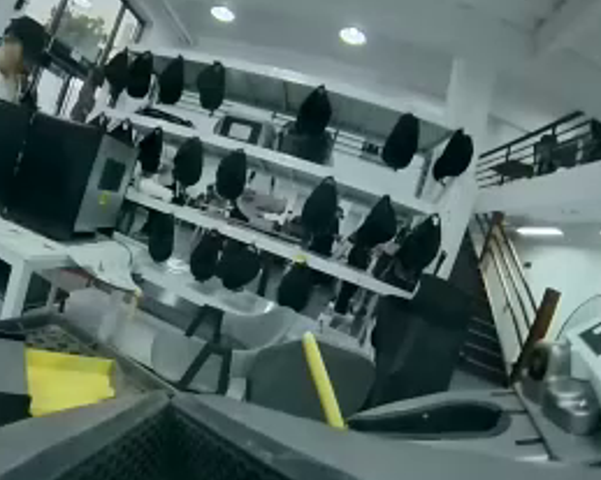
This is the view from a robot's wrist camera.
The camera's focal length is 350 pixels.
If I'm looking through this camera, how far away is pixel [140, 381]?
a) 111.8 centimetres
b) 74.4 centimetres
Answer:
b)
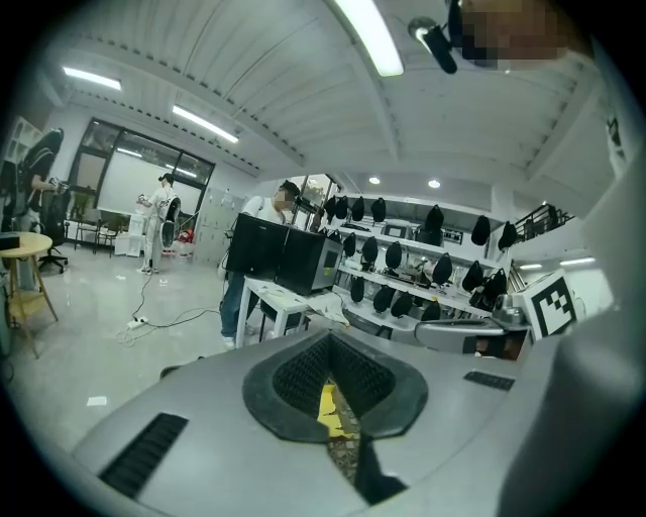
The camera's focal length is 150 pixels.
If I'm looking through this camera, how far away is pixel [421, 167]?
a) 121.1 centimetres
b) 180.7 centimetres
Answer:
b)
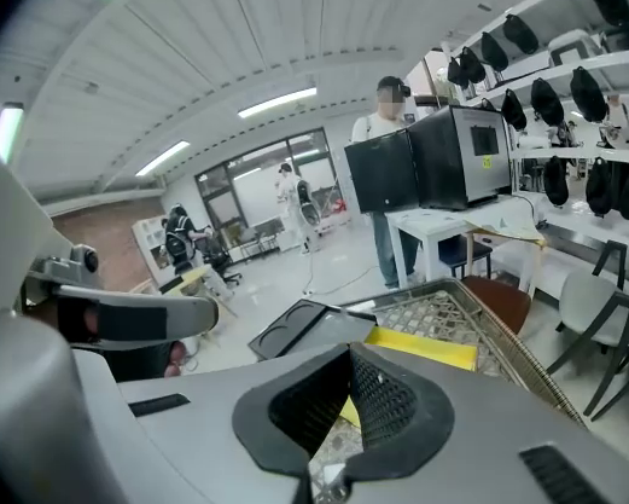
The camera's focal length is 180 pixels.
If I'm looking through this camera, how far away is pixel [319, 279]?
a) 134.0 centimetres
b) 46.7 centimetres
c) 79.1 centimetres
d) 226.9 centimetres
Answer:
d)
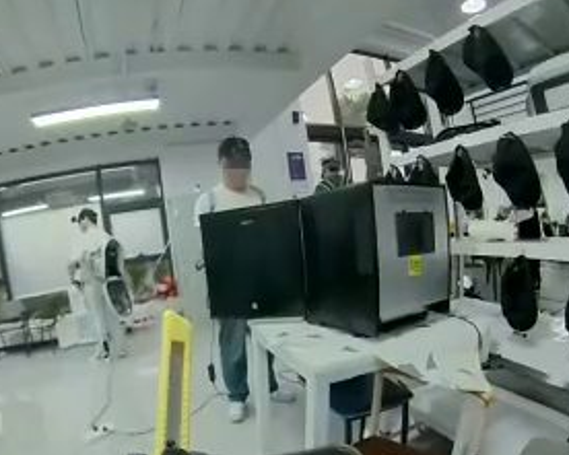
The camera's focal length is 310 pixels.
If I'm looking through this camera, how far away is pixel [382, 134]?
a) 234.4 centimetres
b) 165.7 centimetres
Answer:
b)
